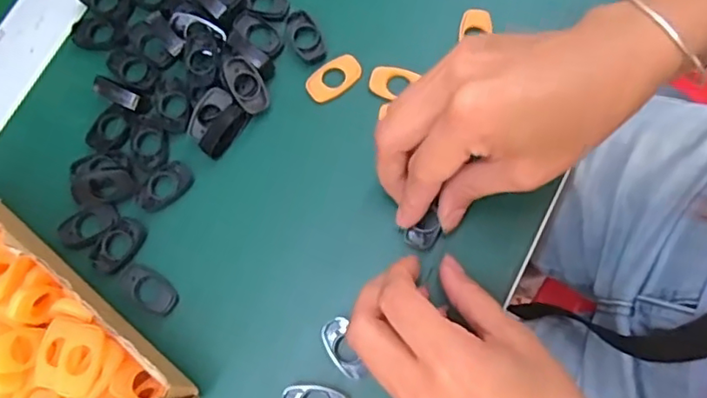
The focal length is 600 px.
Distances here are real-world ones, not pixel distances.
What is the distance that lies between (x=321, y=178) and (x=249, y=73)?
71mm

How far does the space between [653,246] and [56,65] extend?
413 millimetres

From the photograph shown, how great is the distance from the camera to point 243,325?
328mm

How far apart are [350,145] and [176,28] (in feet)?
0.397

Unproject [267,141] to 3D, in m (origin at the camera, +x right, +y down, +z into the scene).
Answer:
(-0.048, -0.032, 0.342)

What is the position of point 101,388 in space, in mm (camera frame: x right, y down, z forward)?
(-116, 88, 284)

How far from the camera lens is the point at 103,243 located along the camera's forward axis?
1.079 ft

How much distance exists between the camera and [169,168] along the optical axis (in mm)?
338

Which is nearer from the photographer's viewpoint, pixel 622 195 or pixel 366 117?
pixel 366 117

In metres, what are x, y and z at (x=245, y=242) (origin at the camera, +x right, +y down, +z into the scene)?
(-0.060, 0.024, 0.339)

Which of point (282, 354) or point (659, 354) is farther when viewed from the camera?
point (659, 354)

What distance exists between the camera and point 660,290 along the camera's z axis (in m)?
0.410

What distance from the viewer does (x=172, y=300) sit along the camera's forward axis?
1.063ft

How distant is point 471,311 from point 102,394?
0.578 feet

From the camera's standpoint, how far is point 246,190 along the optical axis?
13.43 inches

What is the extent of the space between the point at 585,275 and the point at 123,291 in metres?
0.366

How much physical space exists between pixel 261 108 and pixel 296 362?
0.141 meters

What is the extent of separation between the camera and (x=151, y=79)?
35.3cm

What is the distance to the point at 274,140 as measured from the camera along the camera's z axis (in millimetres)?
342

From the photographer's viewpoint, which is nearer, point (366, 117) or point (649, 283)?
point (366, 117)

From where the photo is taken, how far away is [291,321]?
1.093 feet

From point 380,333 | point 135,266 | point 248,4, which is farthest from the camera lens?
point 248,4

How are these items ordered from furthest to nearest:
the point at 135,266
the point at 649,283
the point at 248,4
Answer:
the point at 649,283 > the point at 248,4 > the point at 135,266
